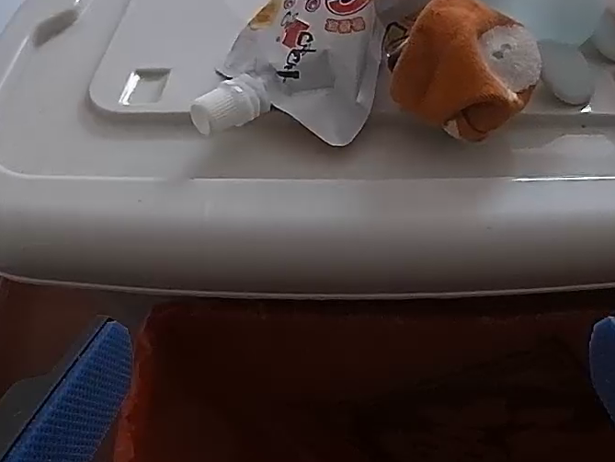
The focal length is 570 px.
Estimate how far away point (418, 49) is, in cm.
19.9
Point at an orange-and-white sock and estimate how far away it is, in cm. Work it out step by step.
Pixel: (466, 66)
Opposite edges: (407, 34), (527, 104)
Size in the image = √((527 − 407)² + (104 − 34)²) = 139 px
Actual size ≈ 5.1 cm
Distance = focal length × actual size ÷ size in the image = 570 × 5.1 ÷ 139 = 20.9 cm
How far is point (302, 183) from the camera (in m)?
0.203
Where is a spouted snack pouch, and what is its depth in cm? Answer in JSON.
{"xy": [360, 2], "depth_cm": 21.6}
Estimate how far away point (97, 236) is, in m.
0.191
